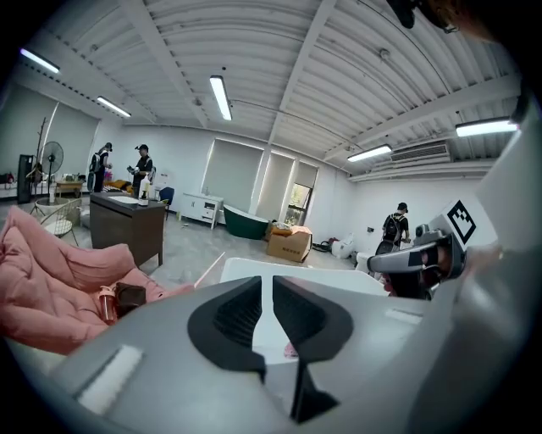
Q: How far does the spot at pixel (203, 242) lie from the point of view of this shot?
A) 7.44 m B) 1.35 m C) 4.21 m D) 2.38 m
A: D)
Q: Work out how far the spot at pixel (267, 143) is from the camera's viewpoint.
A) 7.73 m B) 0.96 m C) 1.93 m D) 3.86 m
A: D)
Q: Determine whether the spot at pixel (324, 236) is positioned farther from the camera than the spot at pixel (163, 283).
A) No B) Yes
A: B)
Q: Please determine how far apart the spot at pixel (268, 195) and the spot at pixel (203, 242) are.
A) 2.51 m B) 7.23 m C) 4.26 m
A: A)
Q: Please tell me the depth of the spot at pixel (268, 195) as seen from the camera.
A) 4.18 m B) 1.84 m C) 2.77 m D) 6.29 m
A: A)
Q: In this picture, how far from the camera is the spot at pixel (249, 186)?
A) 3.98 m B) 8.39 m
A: A)
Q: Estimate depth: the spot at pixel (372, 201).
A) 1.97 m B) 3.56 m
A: B)
